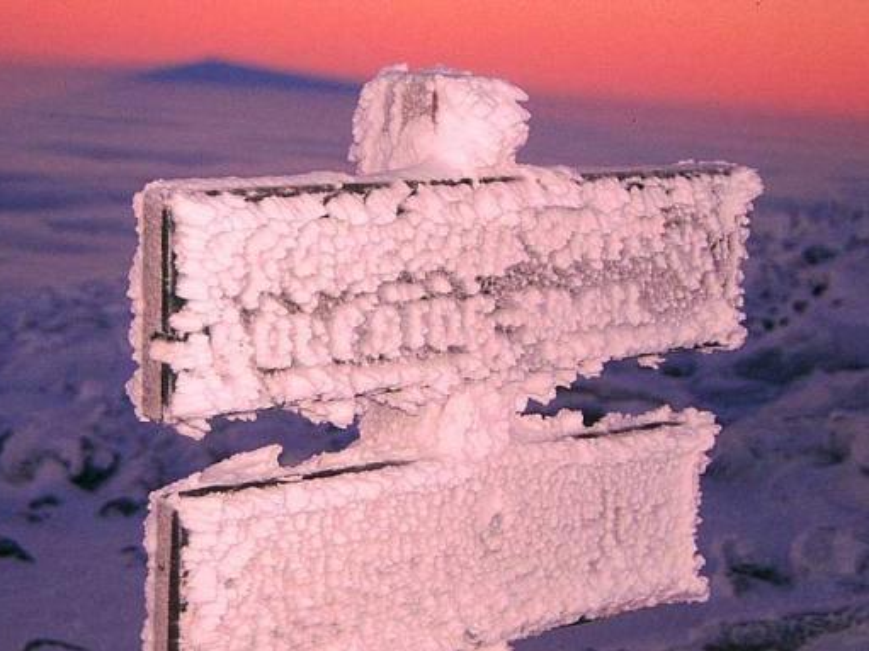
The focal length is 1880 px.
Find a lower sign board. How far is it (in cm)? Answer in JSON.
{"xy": [414, 556], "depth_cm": 151.3}
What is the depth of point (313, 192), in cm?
137.9
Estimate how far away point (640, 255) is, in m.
1.607
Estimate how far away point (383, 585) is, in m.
1.501
